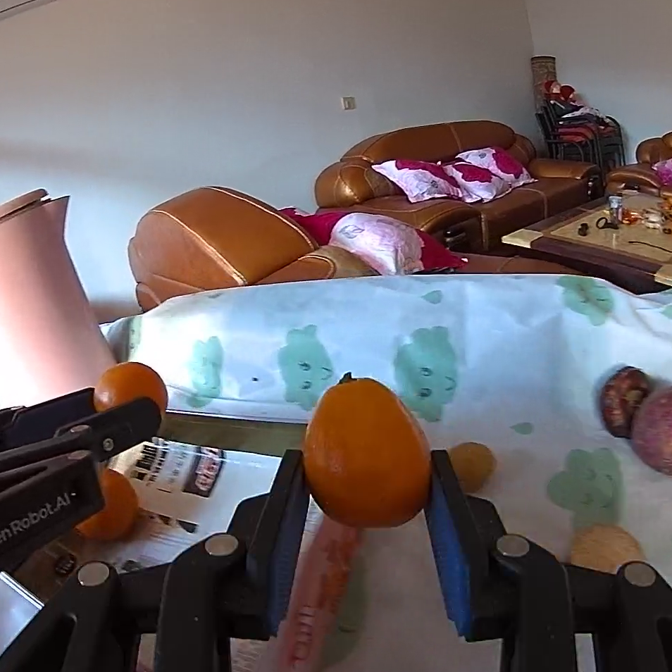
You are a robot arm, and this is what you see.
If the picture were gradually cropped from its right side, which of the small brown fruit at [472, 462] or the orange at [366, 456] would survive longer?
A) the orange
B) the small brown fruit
A

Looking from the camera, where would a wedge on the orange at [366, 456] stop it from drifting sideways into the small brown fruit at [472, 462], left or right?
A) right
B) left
A

